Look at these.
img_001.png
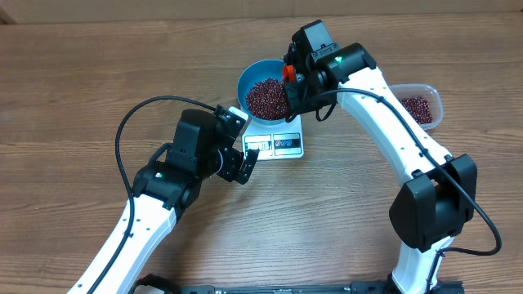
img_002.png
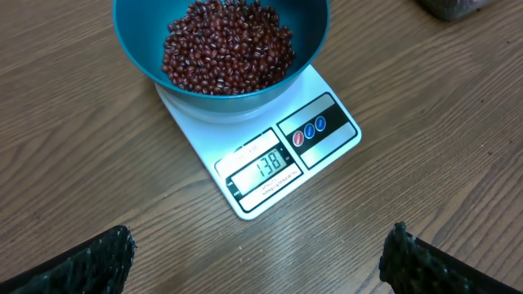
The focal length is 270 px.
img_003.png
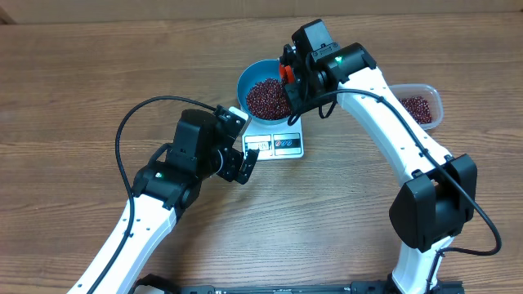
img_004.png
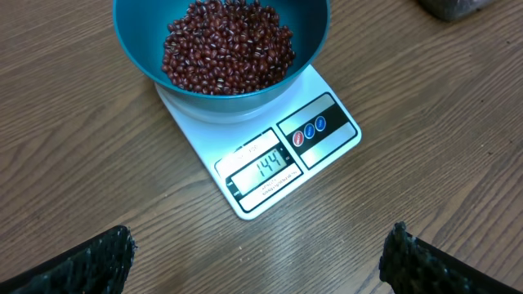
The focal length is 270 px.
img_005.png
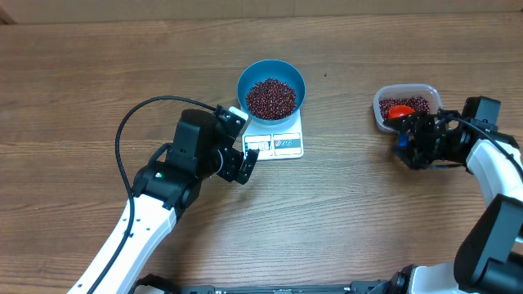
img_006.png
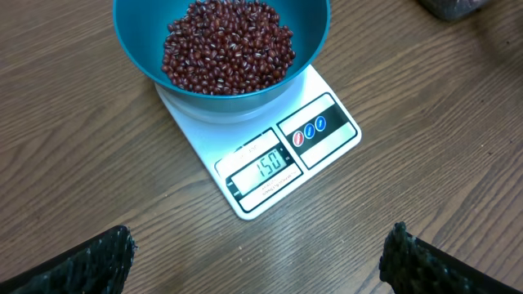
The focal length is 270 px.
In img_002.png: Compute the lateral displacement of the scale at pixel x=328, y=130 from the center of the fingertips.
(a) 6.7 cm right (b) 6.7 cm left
(a) 6.7 cm right
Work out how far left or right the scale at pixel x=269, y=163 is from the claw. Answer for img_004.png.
0.8 cm right
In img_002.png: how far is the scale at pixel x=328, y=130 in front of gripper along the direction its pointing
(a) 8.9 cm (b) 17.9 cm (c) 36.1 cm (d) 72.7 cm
(b) 17.9 cm
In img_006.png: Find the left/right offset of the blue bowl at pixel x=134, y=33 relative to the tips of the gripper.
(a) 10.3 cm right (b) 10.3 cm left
(b) 10.3 cm left
